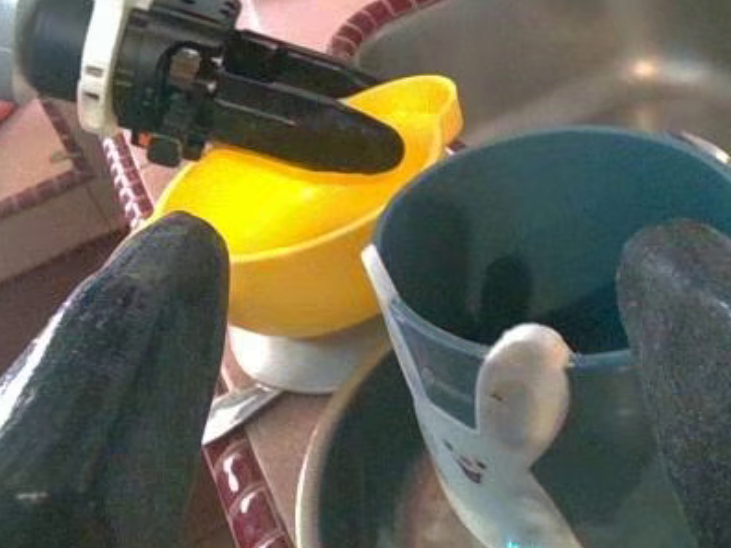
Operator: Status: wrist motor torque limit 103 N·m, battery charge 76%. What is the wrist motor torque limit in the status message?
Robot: The wrist motor torque limit is 103 N·m.
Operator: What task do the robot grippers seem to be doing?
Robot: They seem to be handling a yellow bowl and a cup beside a sink.
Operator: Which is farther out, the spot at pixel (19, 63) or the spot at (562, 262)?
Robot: spot at pixel (19, 63)
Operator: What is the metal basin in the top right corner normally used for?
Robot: Washing dishes
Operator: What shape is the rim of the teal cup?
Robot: Round
